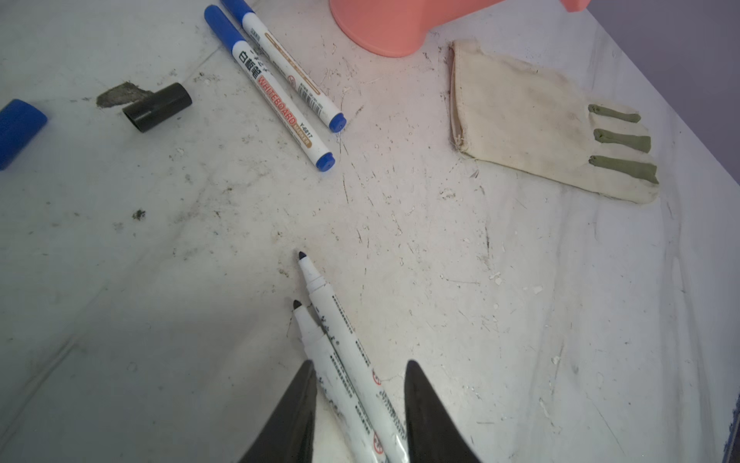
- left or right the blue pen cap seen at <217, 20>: left
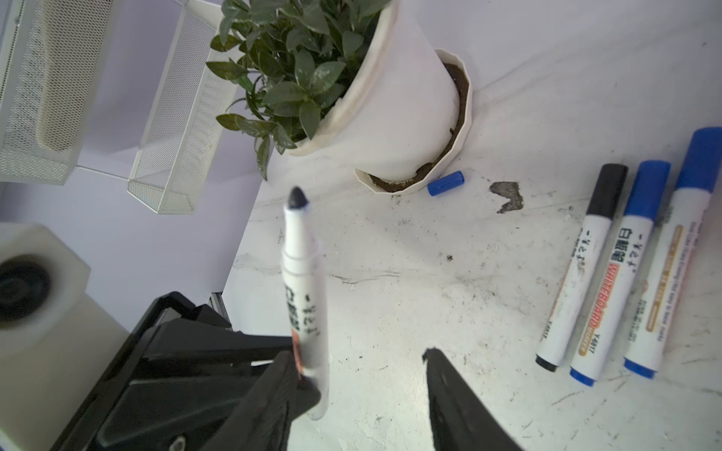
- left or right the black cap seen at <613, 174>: right
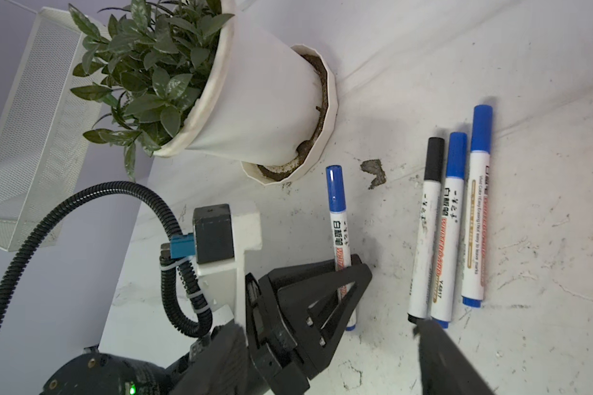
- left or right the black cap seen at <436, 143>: right
